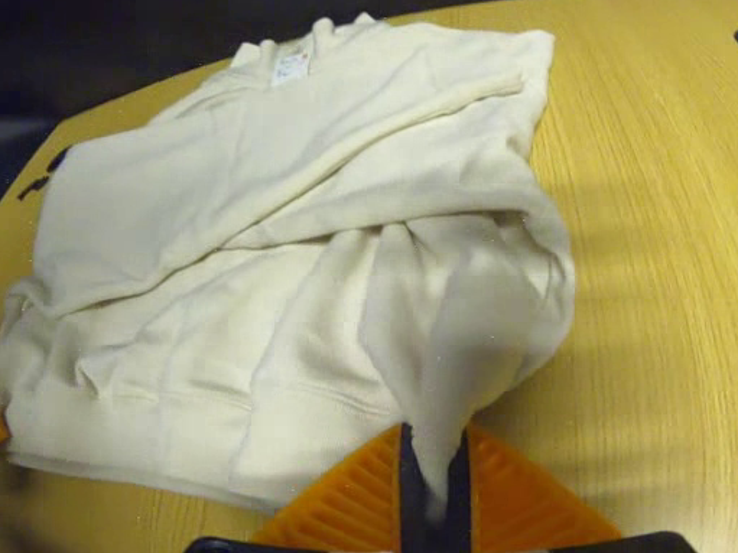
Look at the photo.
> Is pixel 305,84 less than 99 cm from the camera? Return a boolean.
true
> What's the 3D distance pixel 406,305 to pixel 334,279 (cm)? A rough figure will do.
roughly 5 cm
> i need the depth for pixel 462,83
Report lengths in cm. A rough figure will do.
roughly 30 cm
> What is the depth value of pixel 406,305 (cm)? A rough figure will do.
roughly 22 cm
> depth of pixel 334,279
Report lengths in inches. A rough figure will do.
roughly 10 in
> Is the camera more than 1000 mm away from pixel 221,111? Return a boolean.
false
